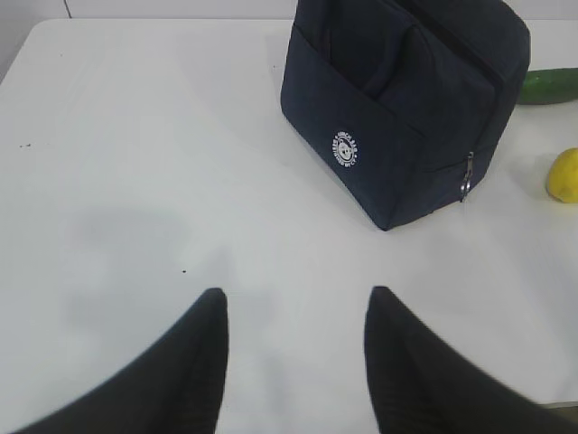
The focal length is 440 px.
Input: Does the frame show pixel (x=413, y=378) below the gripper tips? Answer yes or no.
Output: yes
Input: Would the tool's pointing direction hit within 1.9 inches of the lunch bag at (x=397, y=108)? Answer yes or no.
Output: no
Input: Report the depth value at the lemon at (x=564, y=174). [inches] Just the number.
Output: 18.1
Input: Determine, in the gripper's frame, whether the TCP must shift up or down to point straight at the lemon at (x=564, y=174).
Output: down
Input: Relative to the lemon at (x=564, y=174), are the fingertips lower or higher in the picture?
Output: lower
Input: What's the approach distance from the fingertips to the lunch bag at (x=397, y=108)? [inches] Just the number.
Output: 10.6
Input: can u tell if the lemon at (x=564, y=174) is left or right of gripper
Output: right
